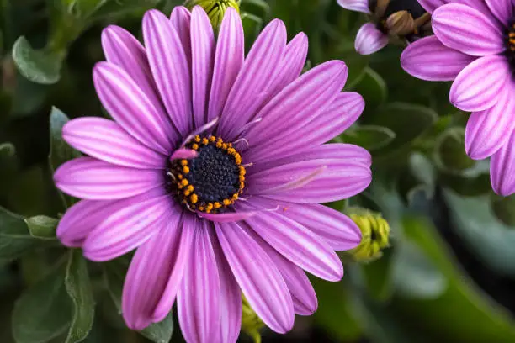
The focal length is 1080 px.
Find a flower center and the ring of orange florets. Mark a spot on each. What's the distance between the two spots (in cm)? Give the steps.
Flower center: at (209, 175), depth ≈ 21.3 cm
Ring of orange florets: at (189, 185), depth ≈ 20.6 cm
Offset in the image plane ≈ 0.4 cm
Depth offset = 21.3 − 20.6 = 0.7 cm
Total distance = √(offset in the image plane² + depth offset²) = √(0.4² + 0.7²) = 0.8 cm
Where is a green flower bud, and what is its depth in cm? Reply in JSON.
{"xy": [369, 235], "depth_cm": 20.8}
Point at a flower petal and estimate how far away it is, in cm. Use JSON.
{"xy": [168, 68], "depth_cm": 19.1}
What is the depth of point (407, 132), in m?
0.241
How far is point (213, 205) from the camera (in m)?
0.209
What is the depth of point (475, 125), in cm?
20.1
